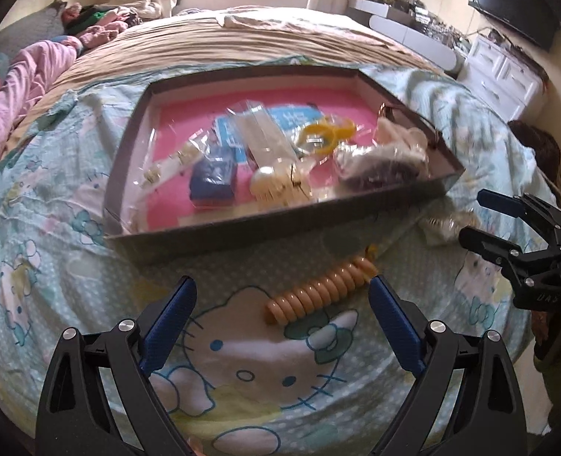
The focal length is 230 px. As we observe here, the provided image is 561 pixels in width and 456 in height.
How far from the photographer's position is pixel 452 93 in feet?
1.25

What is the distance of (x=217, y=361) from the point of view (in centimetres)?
10.4

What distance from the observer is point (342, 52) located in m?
0.43

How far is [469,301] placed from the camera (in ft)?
0.43

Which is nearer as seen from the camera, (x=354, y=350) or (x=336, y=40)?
(x=354, y=350)

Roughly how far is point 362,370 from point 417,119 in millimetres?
257

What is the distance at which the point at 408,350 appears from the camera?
2.62 inches

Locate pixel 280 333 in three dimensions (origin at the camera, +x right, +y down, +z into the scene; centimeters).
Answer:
(0.0, 5.8, 11.6)

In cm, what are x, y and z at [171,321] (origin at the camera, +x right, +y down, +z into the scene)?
(-4.6, 4.0, 8.2)

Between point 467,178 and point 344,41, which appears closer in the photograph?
point 467,178

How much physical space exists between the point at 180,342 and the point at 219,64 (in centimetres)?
41.5

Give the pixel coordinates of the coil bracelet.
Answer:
(320, 292)

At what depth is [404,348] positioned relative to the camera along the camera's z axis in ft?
0.23

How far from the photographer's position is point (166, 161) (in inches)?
5.39

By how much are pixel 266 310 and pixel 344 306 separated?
0.05 metres

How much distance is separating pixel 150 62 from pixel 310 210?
20.65 inches

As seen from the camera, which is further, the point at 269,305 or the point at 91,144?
the point at 91,144

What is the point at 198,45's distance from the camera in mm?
405
